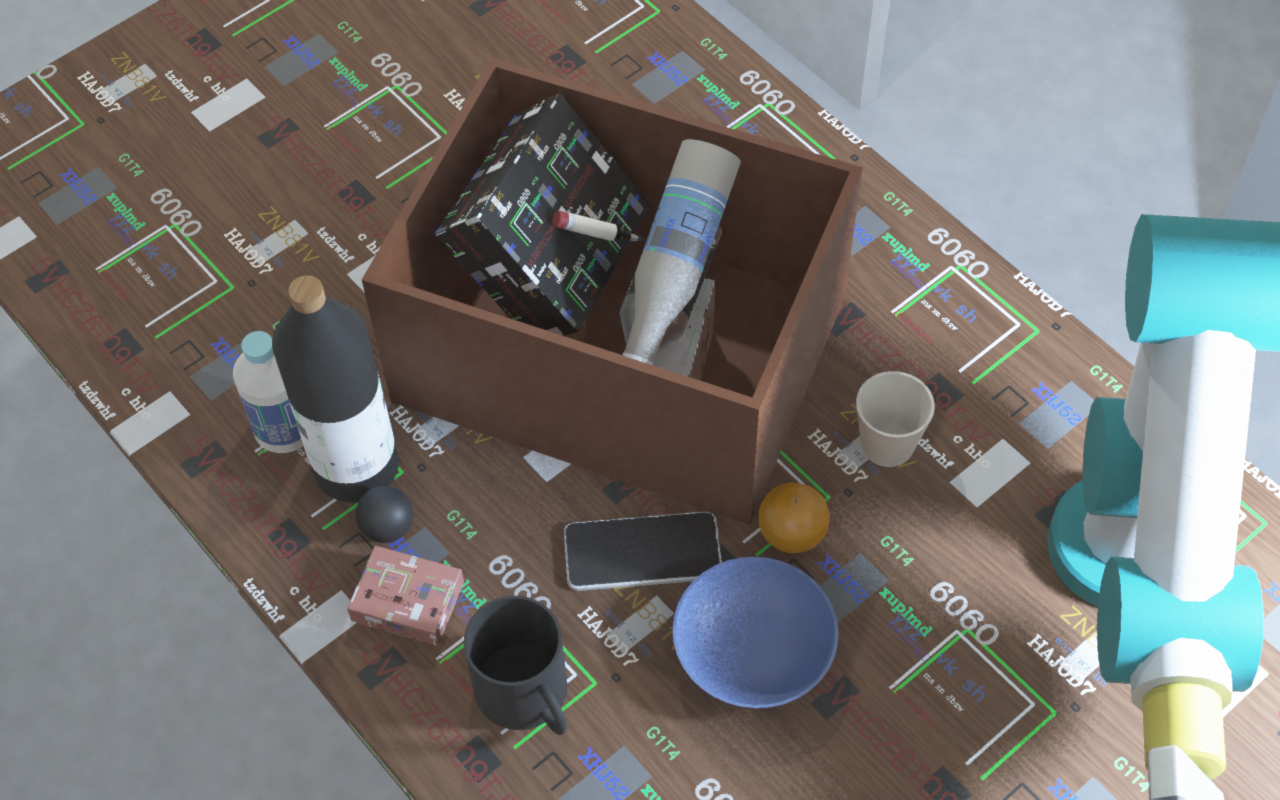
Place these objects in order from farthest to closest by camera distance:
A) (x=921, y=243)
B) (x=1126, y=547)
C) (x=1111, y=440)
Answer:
(x=921, y=243) > (x=1126, y=547) > (x=1111, y=440)

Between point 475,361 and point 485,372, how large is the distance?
0.02 m

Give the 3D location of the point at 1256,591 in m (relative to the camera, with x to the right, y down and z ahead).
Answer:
(0.519, 0.161, 1.574)

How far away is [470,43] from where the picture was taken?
2.22 metres

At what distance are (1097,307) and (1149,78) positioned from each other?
0.51 m

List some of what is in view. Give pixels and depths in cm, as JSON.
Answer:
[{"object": "bottle", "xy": [679, 242], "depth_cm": 176.9}, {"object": "cup", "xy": [893, 416], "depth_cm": 192.4}]

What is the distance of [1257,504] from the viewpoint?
6.166 ft

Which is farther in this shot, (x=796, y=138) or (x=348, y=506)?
(x=796, y=138)

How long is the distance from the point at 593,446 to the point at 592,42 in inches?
23.21

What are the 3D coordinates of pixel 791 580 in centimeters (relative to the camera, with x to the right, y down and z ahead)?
(14.7, 17.5, 181.0)

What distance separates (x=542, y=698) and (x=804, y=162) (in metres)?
0.58

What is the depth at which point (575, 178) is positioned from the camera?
6.122 ft

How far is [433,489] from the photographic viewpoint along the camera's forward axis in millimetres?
1902

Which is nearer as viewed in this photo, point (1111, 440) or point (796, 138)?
point (1111, 440)

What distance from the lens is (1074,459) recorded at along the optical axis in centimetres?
191.0

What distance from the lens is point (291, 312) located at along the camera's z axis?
167.7 centimetres

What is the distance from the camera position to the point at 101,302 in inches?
79.98

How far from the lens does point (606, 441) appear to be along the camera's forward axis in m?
1.85
